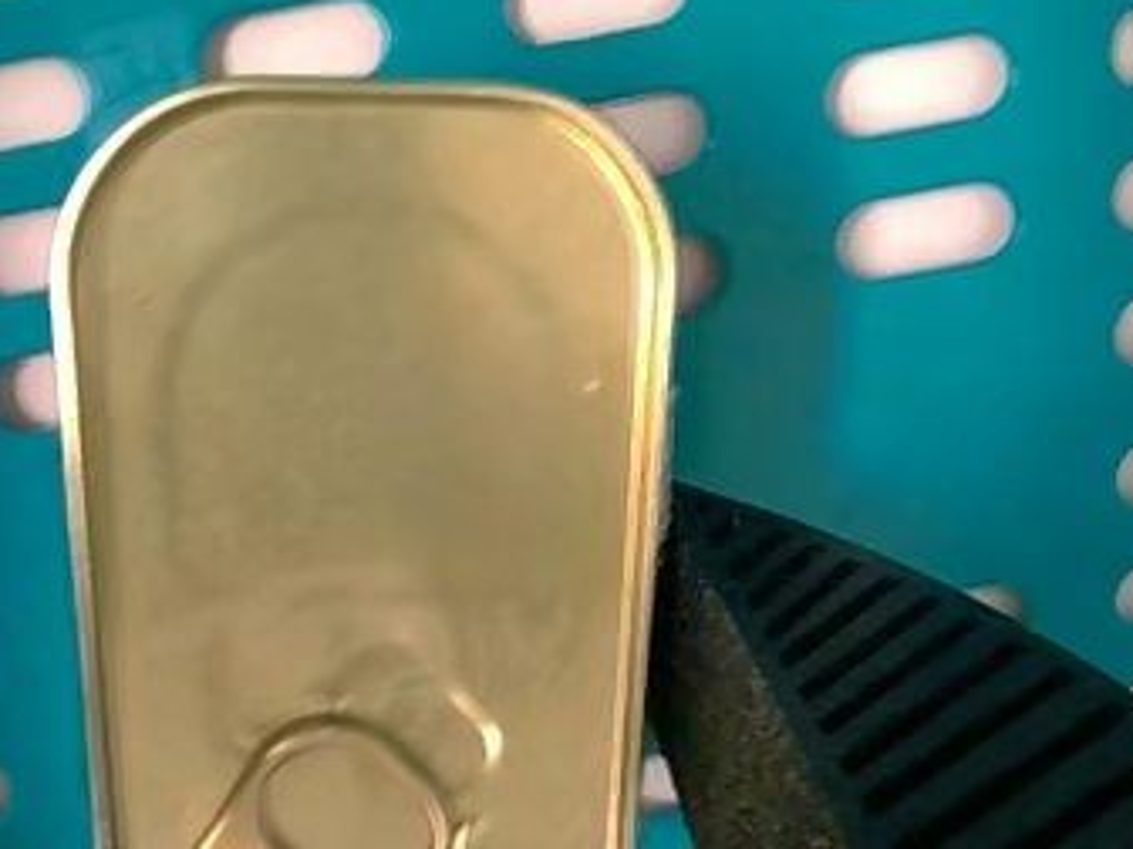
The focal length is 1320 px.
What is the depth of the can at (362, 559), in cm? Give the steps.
Actual size ≈ 5.6 cm
Edges: (75, 559), (652, 559)
Apparent size = 652 − 75 = 577 px
Distance = focal length × actual size / apparent size = 1320 × 5.6 / 577 = 12.8 cm
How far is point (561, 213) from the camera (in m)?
0.118
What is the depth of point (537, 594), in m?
0.128
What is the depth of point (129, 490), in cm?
12.5
